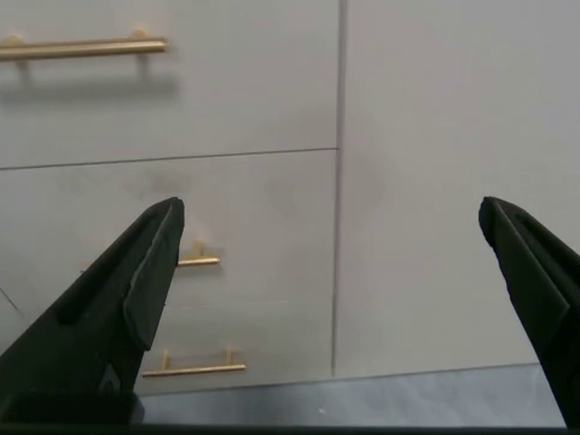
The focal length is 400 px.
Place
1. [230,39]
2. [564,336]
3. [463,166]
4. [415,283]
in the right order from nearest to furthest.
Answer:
[564,336] → [230,39] → [463,166] → [415,283]

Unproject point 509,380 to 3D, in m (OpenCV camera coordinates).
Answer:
(0.394, 0.293, 0.684)

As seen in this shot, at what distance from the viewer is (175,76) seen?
0.317m

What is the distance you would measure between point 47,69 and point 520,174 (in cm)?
45.4

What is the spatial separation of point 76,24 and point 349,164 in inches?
9.96

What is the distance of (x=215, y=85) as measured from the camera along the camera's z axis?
12.77 inches

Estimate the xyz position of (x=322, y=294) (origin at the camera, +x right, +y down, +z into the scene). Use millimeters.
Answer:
(44, 105, 537)

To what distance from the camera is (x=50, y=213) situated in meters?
0.404

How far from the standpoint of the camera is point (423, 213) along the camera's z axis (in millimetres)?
445

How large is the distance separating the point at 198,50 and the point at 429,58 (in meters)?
0.186

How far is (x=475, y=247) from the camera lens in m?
0.492

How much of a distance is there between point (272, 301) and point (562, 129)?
394mm

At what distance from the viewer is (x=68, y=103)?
1.064 feet

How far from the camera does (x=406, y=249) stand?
0.486 meters

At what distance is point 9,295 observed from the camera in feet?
1.582

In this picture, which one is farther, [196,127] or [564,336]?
[196,127]

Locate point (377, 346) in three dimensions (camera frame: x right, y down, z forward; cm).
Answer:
(14.8, 21.7, 65.3)

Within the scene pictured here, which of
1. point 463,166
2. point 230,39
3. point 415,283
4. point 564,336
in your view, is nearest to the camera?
point 564,336

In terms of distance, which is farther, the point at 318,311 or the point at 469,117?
the point at 318,311

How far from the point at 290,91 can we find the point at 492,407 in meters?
0.642

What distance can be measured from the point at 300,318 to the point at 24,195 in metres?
0.372

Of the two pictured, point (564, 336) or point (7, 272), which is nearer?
point (564, 336)

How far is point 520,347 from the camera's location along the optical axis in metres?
0.706
